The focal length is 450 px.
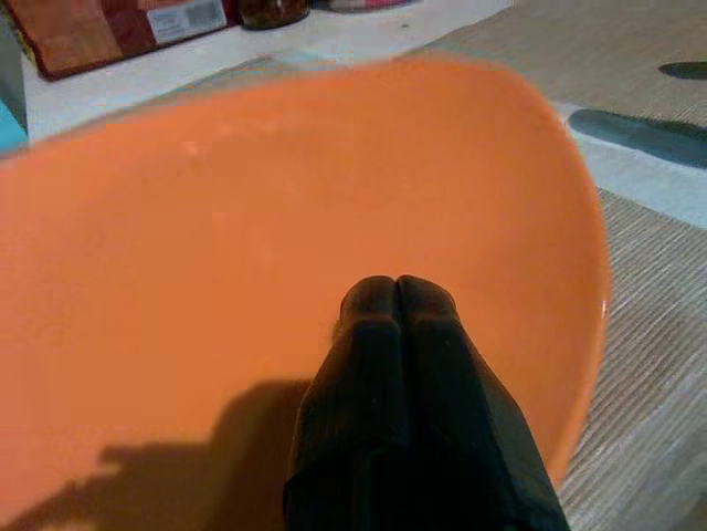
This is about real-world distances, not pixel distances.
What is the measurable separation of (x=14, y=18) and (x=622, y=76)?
16.66 inches

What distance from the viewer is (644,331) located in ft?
0.380

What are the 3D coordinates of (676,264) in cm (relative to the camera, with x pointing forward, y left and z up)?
(13.0, -9.3, 0.1)

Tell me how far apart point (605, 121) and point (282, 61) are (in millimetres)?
248

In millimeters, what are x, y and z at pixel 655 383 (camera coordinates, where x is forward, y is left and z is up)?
(106, -71, -28)

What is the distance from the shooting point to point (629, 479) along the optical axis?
0.309 ft

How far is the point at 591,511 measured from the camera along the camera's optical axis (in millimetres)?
91

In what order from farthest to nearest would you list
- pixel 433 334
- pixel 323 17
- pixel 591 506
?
pixel 323 17
pixel 591 506
pixel 433 334

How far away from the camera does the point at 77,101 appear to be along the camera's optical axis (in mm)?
364

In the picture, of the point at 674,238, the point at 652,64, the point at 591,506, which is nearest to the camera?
the point at 591,506

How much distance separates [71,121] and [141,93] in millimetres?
56

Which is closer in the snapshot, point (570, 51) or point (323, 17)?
point (570, 51)

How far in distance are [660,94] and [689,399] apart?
0.166 m

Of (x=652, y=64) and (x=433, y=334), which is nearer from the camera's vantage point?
(x=433, y=334)

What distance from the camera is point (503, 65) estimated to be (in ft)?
0.883

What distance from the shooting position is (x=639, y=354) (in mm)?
111

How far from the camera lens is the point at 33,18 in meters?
0.343

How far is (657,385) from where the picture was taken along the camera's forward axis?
105 mm

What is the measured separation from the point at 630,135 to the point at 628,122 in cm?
1.2

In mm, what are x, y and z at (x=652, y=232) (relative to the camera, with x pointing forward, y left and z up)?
(142, -94, 11)

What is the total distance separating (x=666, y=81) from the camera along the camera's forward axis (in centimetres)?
21.6

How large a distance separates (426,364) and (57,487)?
0.099 metres

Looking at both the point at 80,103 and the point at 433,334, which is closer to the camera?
the point at 433,334
